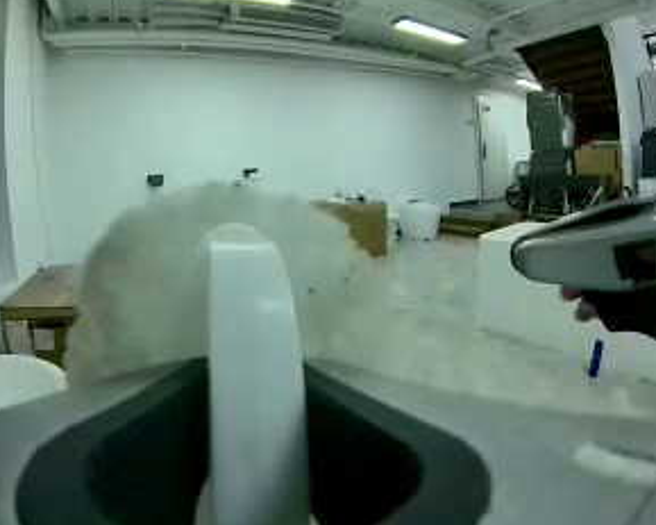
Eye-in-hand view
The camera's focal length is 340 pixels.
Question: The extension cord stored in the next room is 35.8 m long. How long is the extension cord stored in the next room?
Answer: The extension cord is 35.8 m long.

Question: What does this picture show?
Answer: It shows a large, bright room with a fluffy object behind the gripper, furniture and boxes around the edges, and part of a person's hand at the right.

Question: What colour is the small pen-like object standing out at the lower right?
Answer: It is blue.

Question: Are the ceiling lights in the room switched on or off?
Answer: The ceiling lights are switched on.

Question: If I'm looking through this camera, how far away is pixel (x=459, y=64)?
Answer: That's 16.2 ft.

